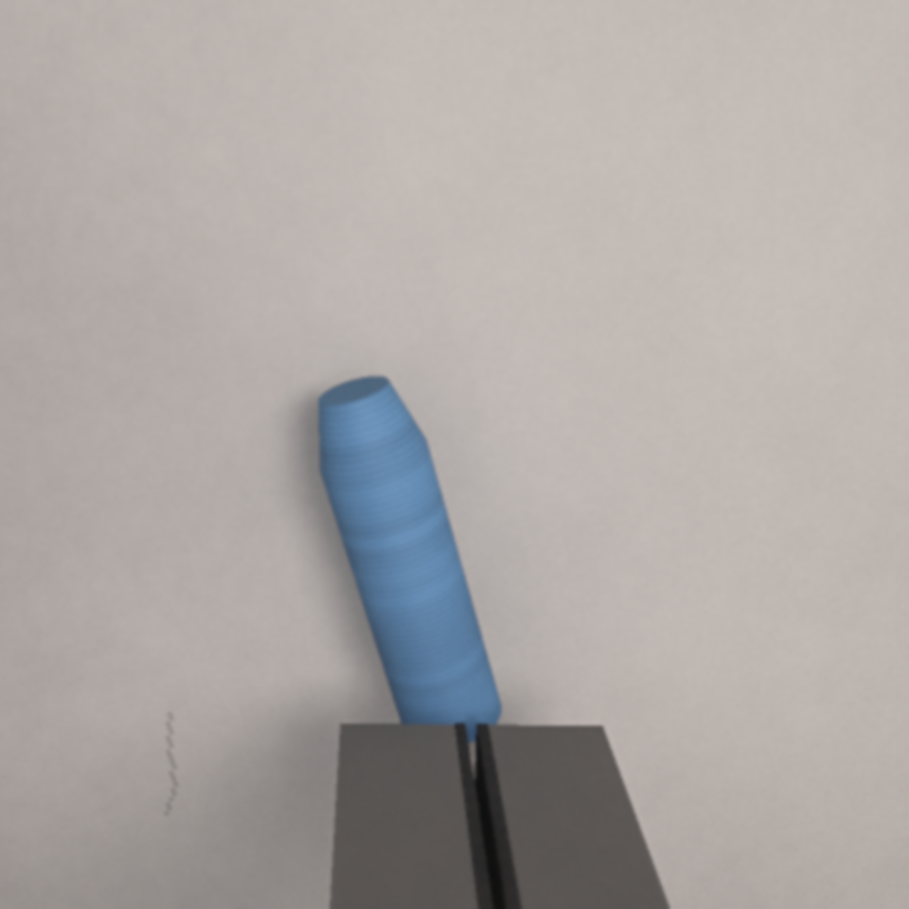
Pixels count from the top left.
Distance between end-effector fingertips and the plug in millimeters? Answer in a sentence.
Answer: The gap is 24 millimeters.
Looking down the gripper's axis, how far ahead of the tips is the spot at (623, 411) in millimeters? Tell me briefly.
Answer: 12 millimeters forward.
Going by the picture from the wrist, should the gripper shift up or shift down to point at the spot at (802, 16)? Tell me briefly.
Answer: Up, as the camera sees it.
